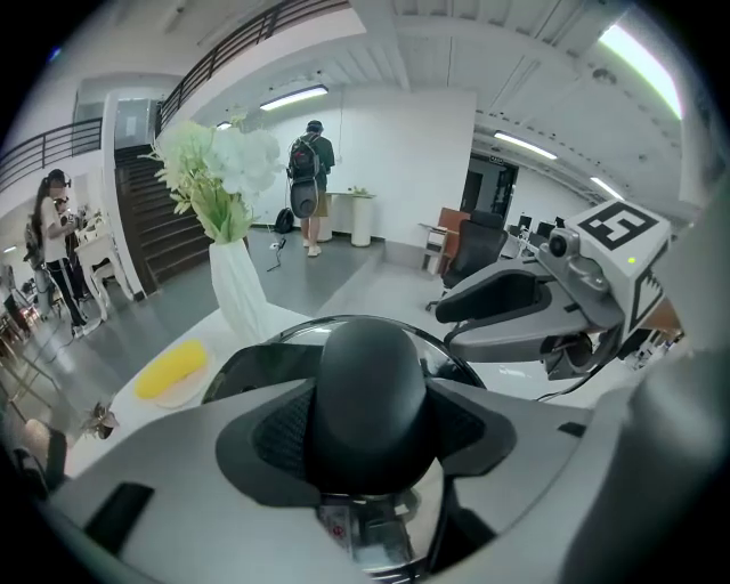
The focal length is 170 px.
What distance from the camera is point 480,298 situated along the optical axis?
143 mm

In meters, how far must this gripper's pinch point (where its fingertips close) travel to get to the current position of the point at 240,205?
0.22

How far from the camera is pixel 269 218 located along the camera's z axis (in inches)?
125.83

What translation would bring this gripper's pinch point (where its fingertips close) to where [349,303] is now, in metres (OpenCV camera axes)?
(-0.198, 0.039, 1.647)

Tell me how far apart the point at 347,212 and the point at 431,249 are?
1491mm

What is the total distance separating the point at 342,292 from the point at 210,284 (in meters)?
1.39

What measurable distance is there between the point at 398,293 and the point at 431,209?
4.776 ft

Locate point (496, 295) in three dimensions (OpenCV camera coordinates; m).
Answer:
(0.121, 0.001, 0.141)

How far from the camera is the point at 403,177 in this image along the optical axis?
2.25 meters

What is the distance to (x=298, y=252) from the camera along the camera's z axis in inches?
86.36

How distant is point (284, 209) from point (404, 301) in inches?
112.11

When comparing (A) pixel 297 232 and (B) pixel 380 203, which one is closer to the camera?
(B) pixel 380 203

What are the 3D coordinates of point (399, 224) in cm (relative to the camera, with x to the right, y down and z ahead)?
(50.4, -113.2, 260.8)

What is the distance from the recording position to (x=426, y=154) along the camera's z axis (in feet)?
6.56

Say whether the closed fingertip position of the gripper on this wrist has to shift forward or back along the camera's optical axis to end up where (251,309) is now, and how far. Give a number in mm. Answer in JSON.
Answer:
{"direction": "forward", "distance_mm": 120}

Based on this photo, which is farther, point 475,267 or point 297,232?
point 297,232

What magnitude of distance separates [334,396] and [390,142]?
9.994ft

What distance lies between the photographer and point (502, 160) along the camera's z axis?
2931mm

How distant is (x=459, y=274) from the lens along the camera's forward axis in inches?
62.46

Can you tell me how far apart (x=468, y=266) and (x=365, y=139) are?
2382 millimetres

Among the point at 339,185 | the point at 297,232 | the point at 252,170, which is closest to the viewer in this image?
the point at 252,170

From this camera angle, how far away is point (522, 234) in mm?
3253

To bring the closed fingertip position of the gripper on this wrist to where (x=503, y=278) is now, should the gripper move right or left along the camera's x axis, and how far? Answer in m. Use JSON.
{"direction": "right", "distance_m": 0.115}

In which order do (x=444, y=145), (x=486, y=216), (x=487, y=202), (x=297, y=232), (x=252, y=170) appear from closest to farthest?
(x=252, y=170), (x=486, y=216), (x=444, y=145), (x=297, y=232), (x=487, y=202)

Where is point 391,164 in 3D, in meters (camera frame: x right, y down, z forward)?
(0.353, -1.948, 2.204)

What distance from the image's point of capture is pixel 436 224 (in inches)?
95.95

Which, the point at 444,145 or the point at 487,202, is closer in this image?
the point at 444,145
